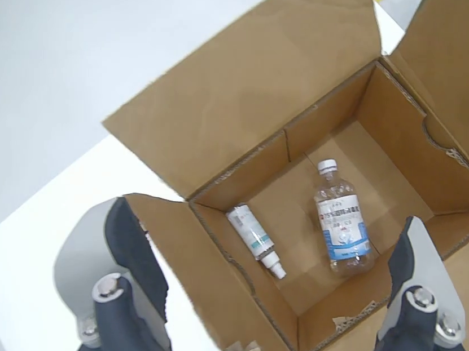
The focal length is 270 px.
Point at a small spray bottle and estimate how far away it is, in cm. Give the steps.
Pixel: (253, 239)
Opposite edges: (234, 208), (283, 278)
Span in the image = sqrt((283 - 234)**2 + (278 - 208)**2) = 85 px
Real span ~ 13.7 cm
Distance = focal length * real span / span in the image = 270 * 13.7 / 85 = 43.5 cm
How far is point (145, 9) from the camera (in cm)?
123.6
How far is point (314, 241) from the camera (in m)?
0.462
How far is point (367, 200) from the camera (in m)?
0.463
